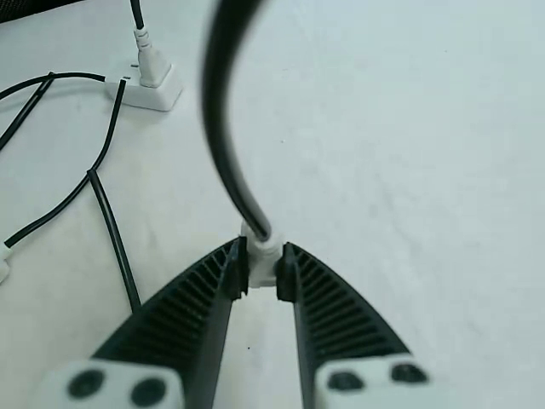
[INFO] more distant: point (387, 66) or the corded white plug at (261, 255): point (387, 66)
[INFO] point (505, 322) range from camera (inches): 7.5
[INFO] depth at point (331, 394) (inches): 2.8
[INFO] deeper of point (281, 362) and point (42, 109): point (42, 109)
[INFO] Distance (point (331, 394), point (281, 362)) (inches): 5.0
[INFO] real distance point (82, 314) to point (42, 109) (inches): 7.4
